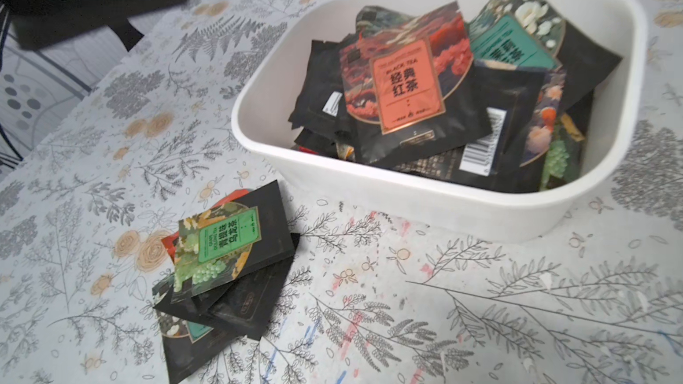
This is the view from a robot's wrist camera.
### how wide the orange-label tea bag located at x=408, y=92 is? I need it in centimetres.
3.6

### Estimate the distance between the camera and the white storage box located at x=452, y=209. I need it in centimetres.
16.1

